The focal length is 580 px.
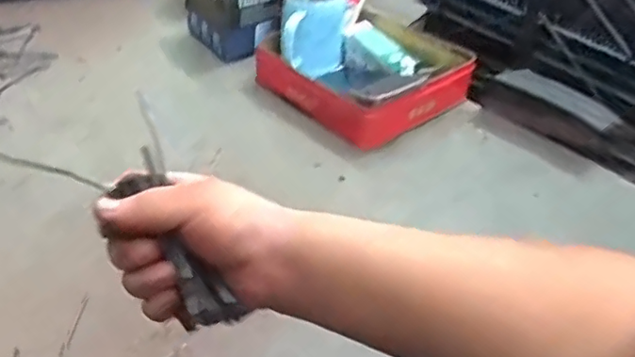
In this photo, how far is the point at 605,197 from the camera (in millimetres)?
733

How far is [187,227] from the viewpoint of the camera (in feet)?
1.04

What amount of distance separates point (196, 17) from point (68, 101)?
0.824 feet

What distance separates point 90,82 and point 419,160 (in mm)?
484

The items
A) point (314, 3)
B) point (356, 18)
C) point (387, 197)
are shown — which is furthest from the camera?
point (356, 18)

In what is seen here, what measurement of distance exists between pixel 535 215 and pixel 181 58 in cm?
53.5

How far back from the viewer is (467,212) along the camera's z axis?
29.01 inches

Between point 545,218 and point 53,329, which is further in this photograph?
point 545,218

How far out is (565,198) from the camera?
73.5 centimetres

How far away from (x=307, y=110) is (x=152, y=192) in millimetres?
502

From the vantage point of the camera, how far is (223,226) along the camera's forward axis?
12.64 inches

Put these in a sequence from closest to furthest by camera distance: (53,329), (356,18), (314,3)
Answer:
(53,329) < (314,3) < (356,18)

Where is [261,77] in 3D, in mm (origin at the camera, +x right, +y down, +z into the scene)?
(-87, -141, 846)

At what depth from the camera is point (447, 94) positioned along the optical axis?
82.9 centimetres

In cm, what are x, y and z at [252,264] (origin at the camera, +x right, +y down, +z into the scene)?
(-3.9, 4.9, 32.5)

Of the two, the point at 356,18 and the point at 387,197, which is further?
the point at 356,18

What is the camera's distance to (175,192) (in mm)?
319

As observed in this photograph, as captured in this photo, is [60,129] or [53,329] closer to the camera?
[53,329]

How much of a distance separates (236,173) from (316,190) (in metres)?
0.10

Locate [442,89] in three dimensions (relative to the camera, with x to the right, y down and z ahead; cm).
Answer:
(15.2, -11.1, 82.1)

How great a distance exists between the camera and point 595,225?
0.73 meters

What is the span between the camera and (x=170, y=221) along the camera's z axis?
1.026 feet

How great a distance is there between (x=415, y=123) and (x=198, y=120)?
28.3 cm
